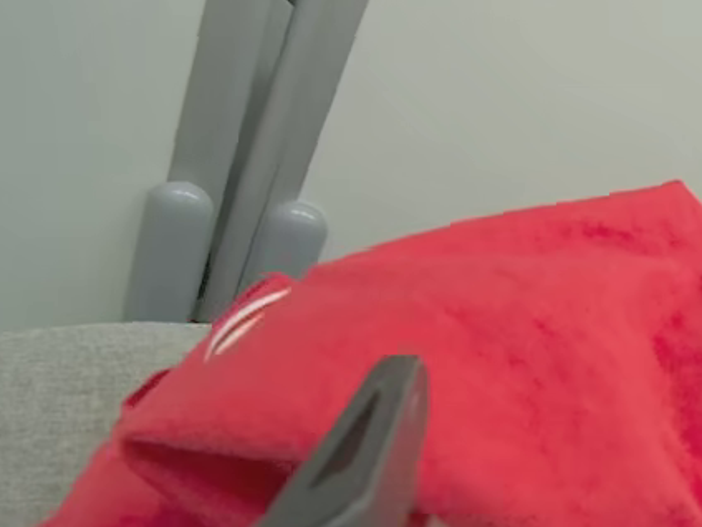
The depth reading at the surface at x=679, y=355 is 6.2 inches.
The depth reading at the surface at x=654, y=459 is 5.2 inches.
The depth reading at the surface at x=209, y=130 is 21.9 inches.
